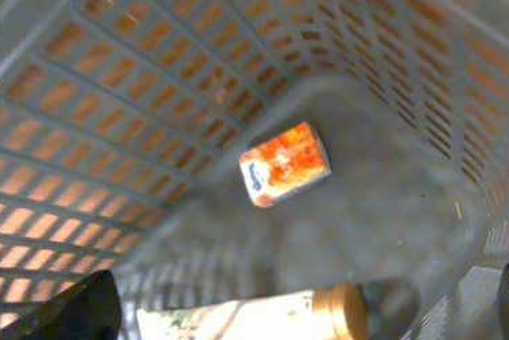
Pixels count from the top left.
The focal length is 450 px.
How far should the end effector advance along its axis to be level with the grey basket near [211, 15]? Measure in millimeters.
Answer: ~256 mm
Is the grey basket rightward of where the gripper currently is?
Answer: No
